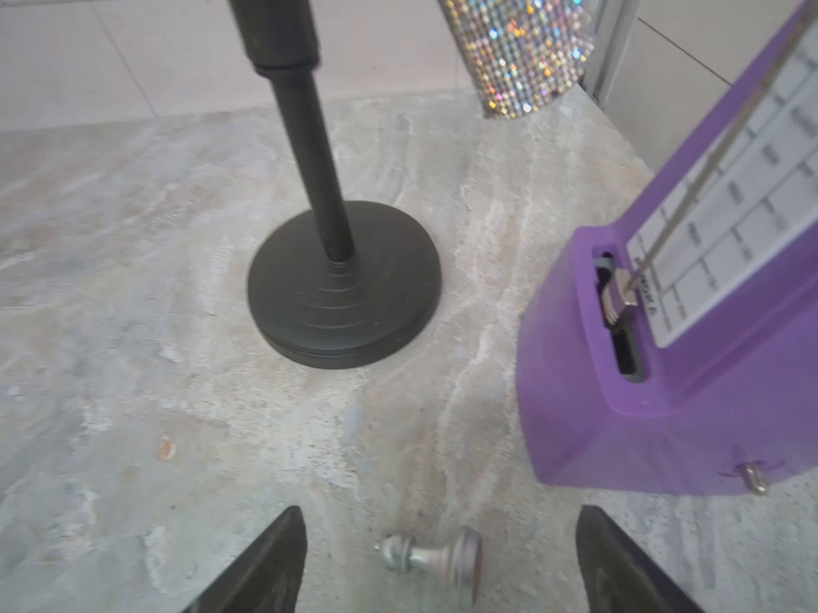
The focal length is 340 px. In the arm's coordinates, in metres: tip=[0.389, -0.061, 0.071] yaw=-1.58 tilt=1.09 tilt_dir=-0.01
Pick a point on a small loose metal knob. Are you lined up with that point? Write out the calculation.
Small loose metal knob: at (431, 556)
Spot straight below the gripper: (444, 539)
Error right in the image ≈ -0.005 m
Error up in the image ≈ -0.007 m
Image right, in the arm's axes = (cos(yaw), sin(yaw)) = (cos(-1.58), sin(-1.58)) = (-0.009, -1.000)
Image up, in the arm's axes = (-sin(yaw), cos(yaw)) = (1.000, -0.009)
Move = error right × image right + error up × image up = -0.005 × (-0.009, -1.000) + (-0.007) × (1.000, -0.009) = (-0.007, 0.005) m
Target = tip + move = (0.389, -0.061) + (-0.007, 0.005) = (0.382, -0.056) m
Length of the move = √((-0.007)² + 0.005²) = 0.009 m
Lined up (within 0.02 m)? 0.009 < 0.02, so yes
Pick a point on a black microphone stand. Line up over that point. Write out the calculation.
Black microphone stand: at (344, 286)
Spot straight below the gripper: (444, 539)
Error right in the image ≈ -0.057 m
Error up in the image ≈ 0.111 m
Image right, in the arm's axes = (cos(yaw), sin(yaw)) = (cos(-1.58), sin(-1.58)) = (-0.009, -1.000)
Image up, in the arm's axes = (-sin(yaw), cos(yaw)) = (1.000, -0.009)
Move = error right × image right + error up × image up = -0.057 × (-0.009, -1.000) + 0.111 × (1.000, -0.009) = (0.112, 0.056) m
Target = tip + move = (0.389, -0.061) + (0.112, 0.056) = (0.501, -0.005) m
Length of the move = √(0.112² + 0.056²) = 0.125 m
Lined up before the move (within 0.02 m)? 0.125 ≥ 0.02, so no
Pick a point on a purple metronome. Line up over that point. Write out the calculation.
Purple metronome: at (734, 329)
Spot straight below the gripper: (444, 539)
Error right in the image ≈ 0.072 m
Error up in the image ≈ 0.034 m
Image right, in the arm's axes = (cos(yaw), sin(yaw)) = (cos(-1.58), sin(-1.58)) = (-0.009, -1.000)
Image up, in the arm's axes = (-sin(yaw), cos(yaw)) = (1.000, -0.009)
Move = error right × image right + error up × image up = 0.072 × (-0.009, -1.000) + 0.034 × (1.000, -0.009) = (0.033, -0.072) m
Target = tip + move = (0.389, -0.061) + (0.033, -0.072) = (0.422, -0.133) m
Length of the move = √(0.033² + (-0.072)²) = 0.079 m
Lined up before the move (within 0.02 m)? 0.079 ≥ 0.02, so no
